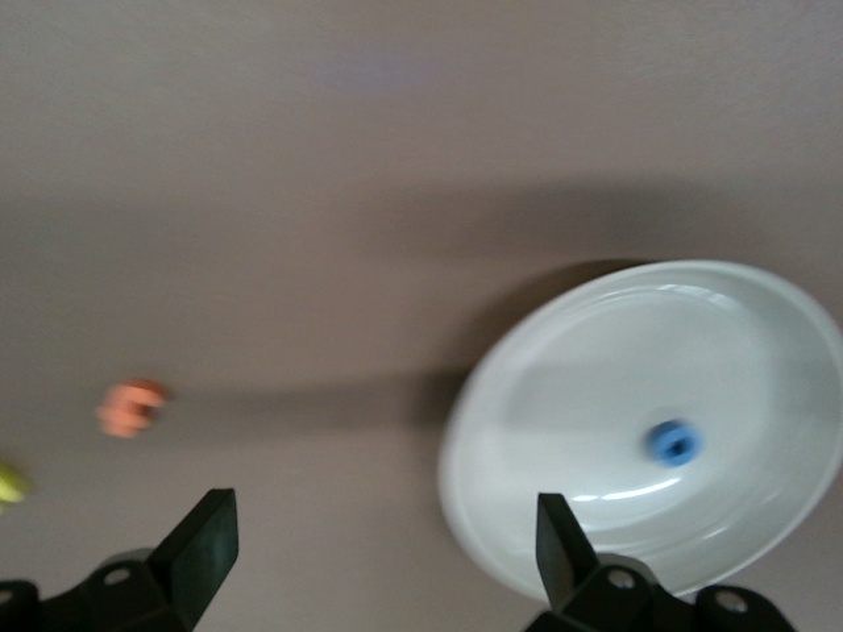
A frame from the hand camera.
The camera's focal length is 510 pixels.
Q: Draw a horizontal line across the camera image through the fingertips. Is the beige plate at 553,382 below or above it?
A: In the camera image, the beige plate at 553,382 is above the fingertips.
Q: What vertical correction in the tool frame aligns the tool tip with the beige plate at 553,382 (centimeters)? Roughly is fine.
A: Go 2 centimetres up.
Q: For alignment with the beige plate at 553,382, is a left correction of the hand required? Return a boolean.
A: false
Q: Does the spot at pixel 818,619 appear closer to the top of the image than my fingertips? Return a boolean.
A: False.
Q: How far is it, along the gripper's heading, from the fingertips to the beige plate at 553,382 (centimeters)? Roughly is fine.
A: I'd say 9 centimetres.
